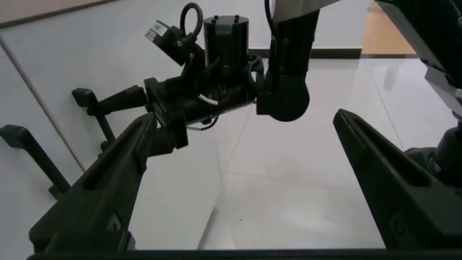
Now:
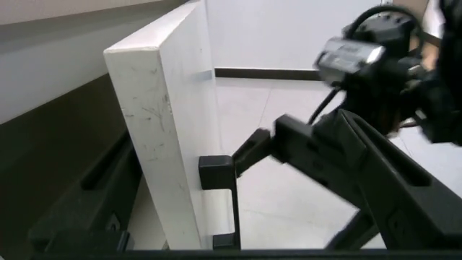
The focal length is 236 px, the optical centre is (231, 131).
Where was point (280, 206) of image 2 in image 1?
[269, 168]
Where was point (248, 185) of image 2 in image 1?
[242, 150]
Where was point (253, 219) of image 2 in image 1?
[245, 179]
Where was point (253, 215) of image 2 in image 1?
[246, 175]
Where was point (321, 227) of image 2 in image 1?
[304, 184]
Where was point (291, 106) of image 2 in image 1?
hidden
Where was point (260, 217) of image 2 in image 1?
[251, 176]
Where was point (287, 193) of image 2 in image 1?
[276, 157]
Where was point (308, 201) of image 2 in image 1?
[294, 163]
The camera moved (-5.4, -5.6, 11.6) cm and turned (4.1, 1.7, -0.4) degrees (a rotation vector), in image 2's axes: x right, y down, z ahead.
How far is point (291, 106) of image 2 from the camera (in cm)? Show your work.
In image 1: hidden, so can't triangulate
Depth ≈ 142.4 cm
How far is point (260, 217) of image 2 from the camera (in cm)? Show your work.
In image 1: (251, 176)
Lens distortion: small
Without the rotation = (251, 176) rotated by (-4.1, -1.7, 0.4) degrees = (244, 194)
Parallax in y = 194 − 217 = -23 px
Pixels from centre = 194 − 131 = 63 px
Depth = (focal length × move down − pixels from centre × move ahead) / parallax = (236 × (-5.6) − 63 × 11.6) / (-23) = (-1321.6 − 730.8) / (-23) = -2052.4 / (-23) = 89.2 cm
